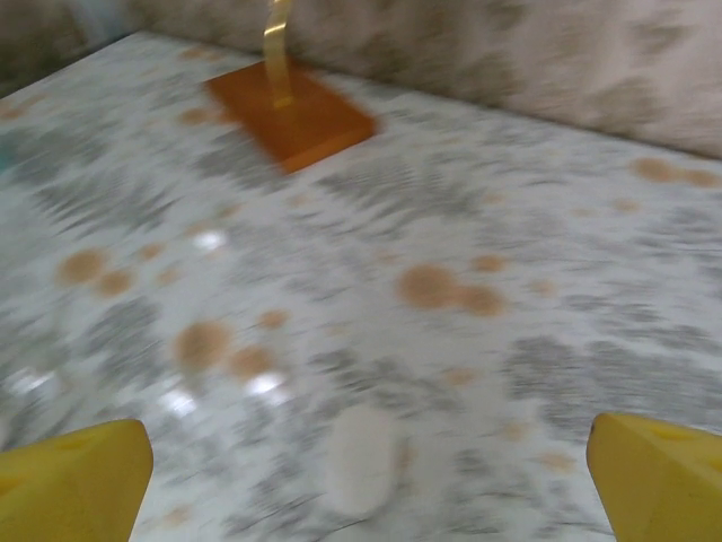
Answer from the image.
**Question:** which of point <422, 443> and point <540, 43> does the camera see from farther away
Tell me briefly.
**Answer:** Probably point <540, 43>.

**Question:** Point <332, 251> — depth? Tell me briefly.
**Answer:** 37.2 cm, roughly.

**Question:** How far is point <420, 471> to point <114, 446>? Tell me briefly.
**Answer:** Roughly 20.8 cm.

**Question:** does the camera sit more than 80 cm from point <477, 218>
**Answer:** No.

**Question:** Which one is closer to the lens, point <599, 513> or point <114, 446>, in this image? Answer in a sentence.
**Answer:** Point <114, 446> is in front.

